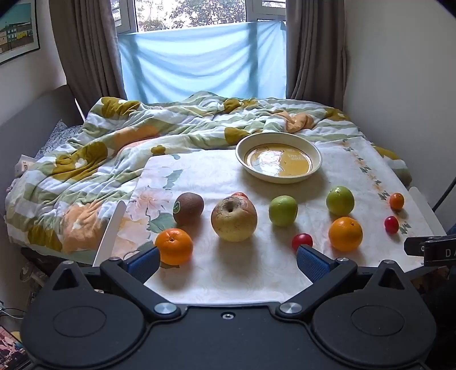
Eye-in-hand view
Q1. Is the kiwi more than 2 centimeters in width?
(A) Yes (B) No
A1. A

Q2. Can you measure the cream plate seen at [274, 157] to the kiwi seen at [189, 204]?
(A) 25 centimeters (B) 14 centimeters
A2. A

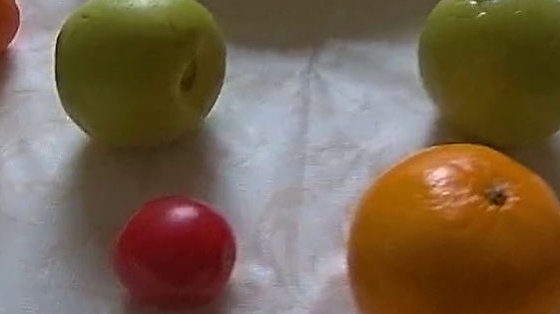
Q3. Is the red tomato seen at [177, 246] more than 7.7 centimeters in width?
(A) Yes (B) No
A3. B

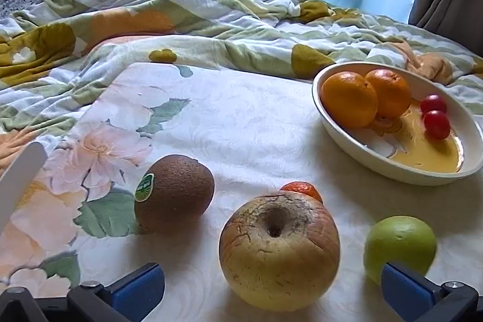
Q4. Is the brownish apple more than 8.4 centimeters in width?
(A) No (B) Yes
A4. A

